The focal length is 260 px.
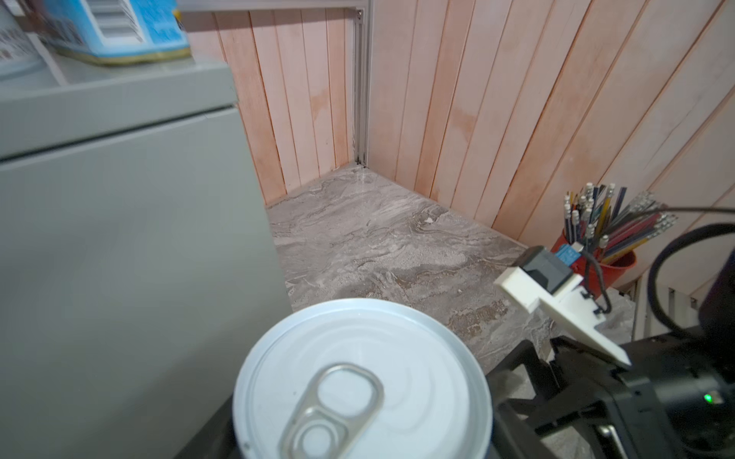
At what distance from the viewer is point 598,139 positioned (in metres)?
0.464

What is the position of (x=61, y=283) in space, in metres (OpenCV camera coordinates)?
(-0.164, 0.024, 0.141)

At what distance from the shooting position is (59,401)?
168 millimetres

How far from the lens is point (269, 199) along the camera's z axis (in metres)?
0.687

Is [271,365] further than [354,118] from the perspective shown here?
No

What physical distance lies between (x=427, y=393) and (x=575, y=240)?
1.394 ft

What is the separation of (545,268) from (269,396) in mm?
215

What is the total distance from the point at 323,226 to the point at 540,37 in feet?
1.724

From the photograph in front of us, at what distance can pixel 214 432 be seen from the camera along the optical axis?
0.252 ft

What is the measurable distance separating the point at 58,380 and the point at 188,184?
0.466ft

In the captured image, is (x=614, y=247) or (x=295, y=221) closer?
(x=614, y=247)

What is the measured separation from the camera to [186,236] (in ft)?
0.579

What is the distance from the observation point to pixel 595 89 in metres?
0.439

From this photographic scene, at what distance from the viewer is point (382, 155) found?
811mm

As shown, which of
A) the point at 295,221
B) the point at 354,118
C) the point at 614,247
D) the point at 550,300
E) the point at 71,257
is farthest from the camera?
the point at 354,118

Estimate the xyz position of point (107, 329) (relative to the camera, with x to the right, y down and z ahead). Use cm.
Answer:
(-16.6, 5.7, 16.8)

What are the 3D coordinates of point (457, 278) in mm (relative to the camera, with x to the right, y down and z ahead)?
(187, 76, 494)

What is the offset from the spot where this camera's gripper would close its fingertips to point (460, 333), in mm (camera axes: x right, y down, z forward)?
(162, 95, 320)

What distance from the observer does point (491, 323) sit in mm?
427

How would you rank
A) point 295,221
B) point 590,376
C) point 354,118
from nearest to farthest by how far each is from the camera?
point 590,376 < point 295,221 < point 354,118

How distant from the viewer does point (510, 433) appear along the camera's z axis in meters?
0.077

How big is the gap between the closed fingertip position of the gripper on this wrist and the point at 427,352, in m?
0.028

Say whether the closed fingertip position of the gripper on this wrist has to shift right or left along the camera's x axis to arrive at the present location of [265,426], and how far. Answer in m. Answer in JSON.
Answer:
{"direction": "left", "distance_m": 0.024}

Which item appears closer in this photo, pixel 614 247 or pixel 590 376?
pixel 590 376

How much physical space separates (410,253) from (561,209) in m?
0.339

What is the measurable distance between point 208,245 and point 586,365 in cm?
28.6

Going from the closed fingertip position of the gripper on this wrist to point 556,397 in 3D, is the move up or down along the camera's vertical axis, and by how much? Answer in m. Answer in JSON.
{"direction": "down", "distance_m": 0.050}
